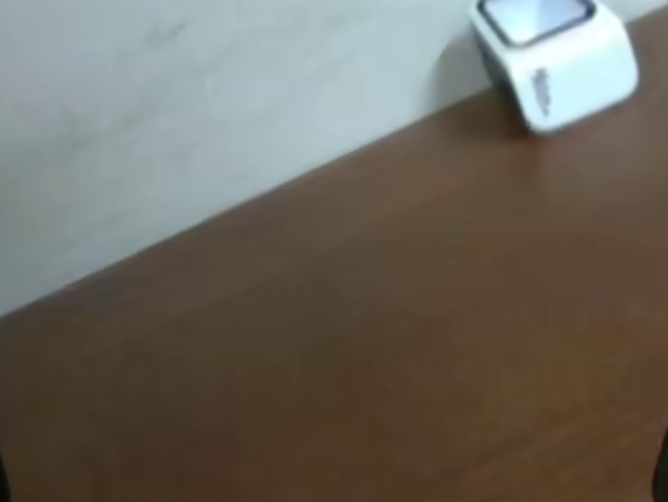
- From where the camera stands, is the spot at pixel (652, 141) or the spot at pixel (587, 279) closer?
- The spot at pixel (587, 279)
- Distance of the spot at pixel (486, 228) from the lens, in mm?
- 444 mm
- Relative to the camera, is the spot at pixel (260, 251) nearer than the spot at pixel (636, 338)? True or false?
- False
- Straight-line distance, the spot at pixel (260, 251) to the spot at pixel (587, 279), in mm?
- 277 mm
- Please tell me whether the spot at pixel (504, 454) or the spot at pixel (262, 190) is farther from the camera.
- The spot at pixel (262, 190)
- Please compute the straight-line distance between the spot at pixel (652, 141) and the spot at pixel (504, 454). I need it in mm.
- 265 mm
